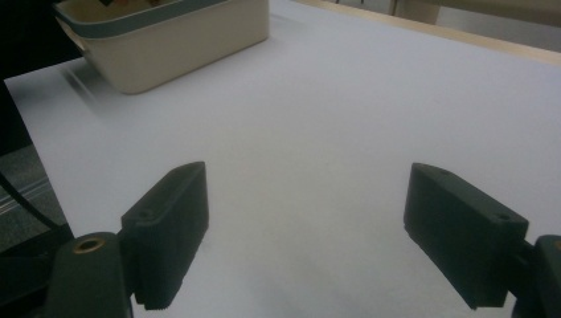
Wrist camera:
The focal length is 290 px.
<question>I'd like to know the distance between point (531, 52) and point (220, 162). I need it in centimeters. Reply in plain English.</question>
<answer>They're about 47.2 centimetres apart.</answer>
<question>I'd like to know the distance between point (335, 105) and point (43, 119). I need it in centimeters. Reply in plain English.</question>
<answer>They're about 34.1 centimetres apart.</answer>
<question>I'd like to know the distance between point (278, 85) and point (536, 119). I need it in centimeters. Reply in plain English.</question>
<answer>They're about 26.7 centimetres apart.</answer>
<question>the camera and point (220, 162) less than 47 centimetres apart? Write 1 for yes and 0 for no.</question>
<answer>1</answer>
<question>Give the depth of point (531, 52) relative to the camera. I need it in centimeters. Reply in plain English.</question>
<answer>41.4 centimetres.</answer>
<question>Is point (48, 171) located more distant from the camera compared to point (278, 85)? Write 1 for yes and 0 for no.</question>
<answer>0</answer>
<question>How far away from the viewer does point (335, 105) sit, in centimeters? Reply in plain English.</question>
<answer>Roughly 31.5 centimetres from the viewpoint.</answer>
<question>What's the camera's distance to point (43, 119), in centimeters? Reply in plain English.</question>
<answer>Looks like 33.6 centimetres.</answer>
